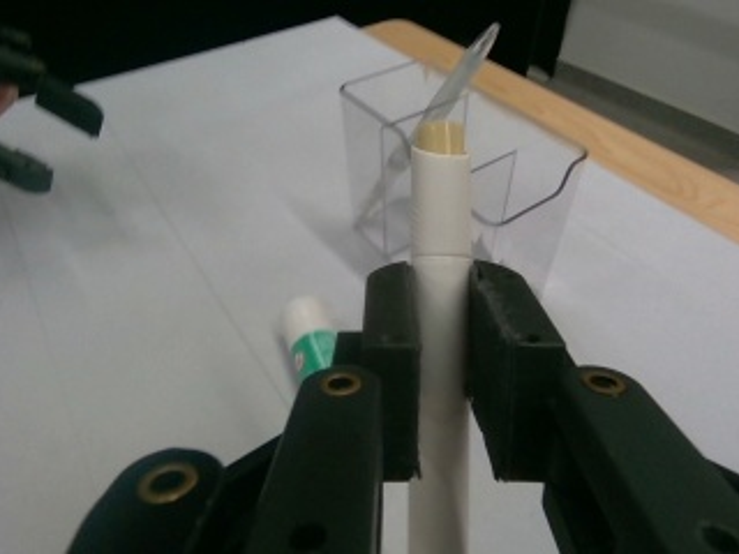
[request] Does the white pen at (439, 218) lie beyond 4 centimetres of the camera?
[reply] Yes.
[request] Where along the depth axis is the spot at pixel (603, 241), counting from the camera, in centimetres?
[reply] 32.8 centimetres.
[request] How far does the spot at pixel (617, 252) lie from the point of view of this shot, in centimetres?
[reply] 32.0 centimetres.
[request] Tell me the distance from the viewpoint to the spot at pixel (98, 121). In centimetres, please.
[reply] 33.1 centimetres.
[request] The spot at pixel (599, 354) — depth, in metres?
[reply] 0.268 metres.
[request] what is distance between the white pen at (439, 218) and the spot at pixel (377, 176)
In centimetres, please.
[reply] 19.8 centimetres.
